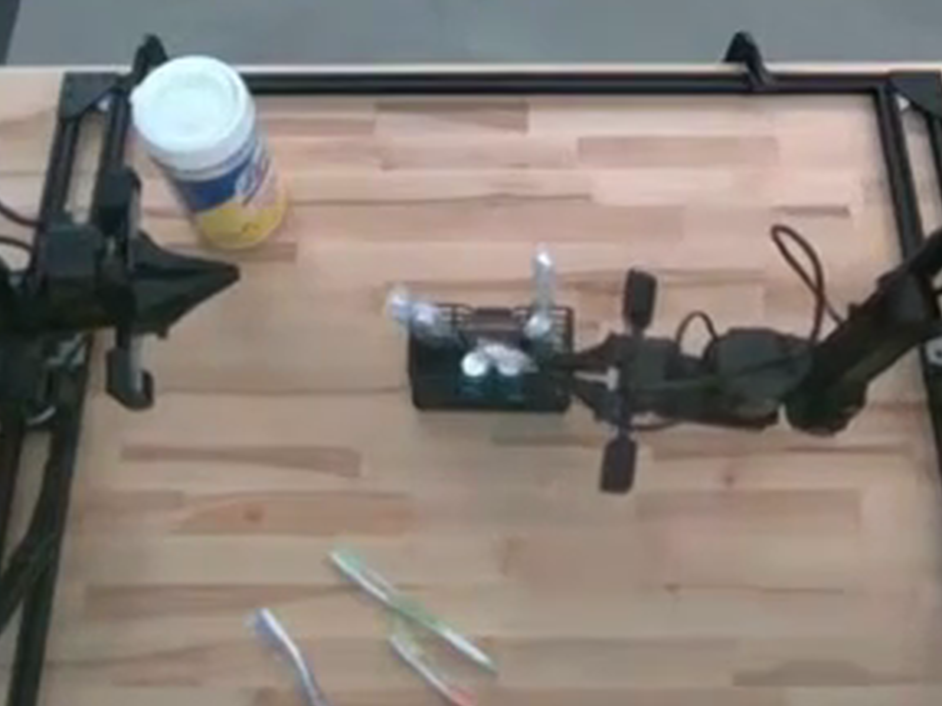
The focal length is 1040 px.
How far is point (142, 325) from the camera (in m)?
0.78
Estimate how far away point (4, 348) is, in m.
0.91
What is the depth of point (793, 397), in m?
0.86
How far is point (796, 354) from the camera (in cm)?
82.4
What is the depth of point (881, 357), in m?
0.79
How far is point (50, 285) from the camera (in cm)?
77.4
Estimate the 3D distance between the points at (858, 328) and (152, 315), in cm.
53.0
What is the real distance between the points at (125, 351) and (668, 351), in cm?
41.9
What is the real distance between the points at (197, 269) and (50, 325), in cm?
11.4
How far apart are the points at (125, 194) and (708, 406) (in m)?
0.51
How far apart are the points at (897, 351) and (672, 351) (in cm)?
17.2
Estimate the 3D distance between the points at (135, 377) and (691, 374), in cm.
45.3
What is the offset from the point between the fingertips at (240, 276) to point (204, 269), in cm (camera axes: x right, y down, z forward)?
-2.6, -0.5, -0.9
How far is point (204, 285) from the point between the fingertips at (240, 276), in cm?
2.9
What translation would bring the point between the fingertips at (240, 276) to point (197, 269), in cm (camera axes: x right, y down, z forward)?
-3.0, -0.5, -1.0
